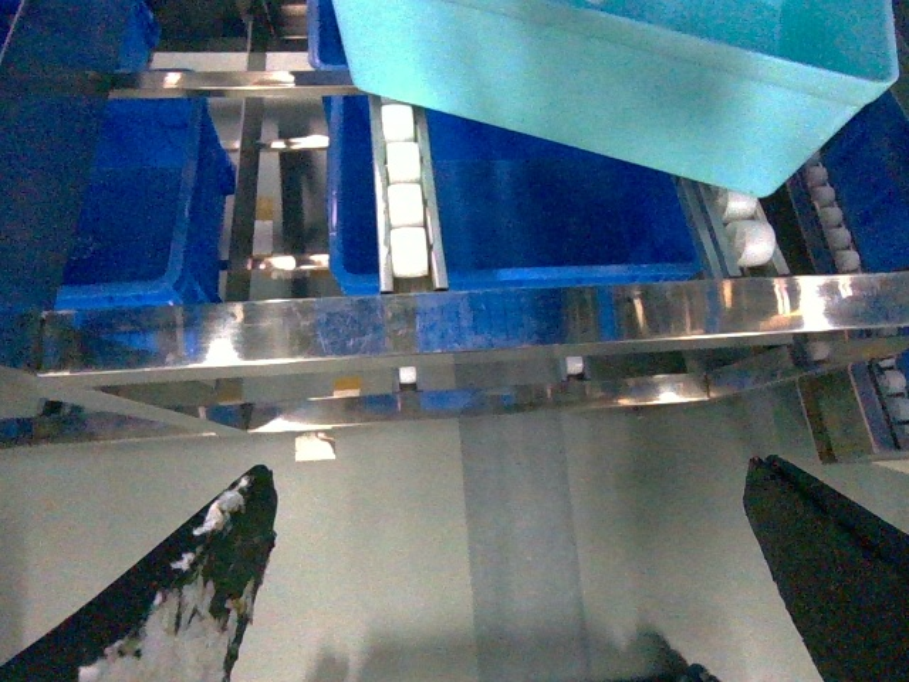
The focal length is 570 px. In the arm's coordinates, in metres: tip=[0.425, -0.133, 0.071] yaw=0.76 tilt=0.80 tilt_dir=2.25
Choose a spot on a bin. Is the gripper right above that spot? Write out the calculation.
Bin: pixel (611, 73)
Where the gripper would land: (457, 495)
Error right in the image ≈ 0.092 m
Error up in the image ≈ 0.234 m
Image right, in the arm's axes = (cos(yaw), sin(yaw)) = (cos(0.76), sin(0.76)) = (0.725, 0.689)
Image up, in the arm's axes = (-sin(yaw), cos(yaw)) = (-0.689, 0.725)
Move = error right × image right + error up × image up = 0.092 × (0.725, 0.689) + 0.234 × (-0.689, 0.725) = (-0.095, 0.233) m
Target = tip + move = (0.425, -0.133) + (-0.095, 0.233) = (0.330, 0.100) m
Length of the move = √((-0.095)² + 0.233²) = 0.252 m
Lined up (within 0.02 m)? 0.252 ≥ 0.02, so no
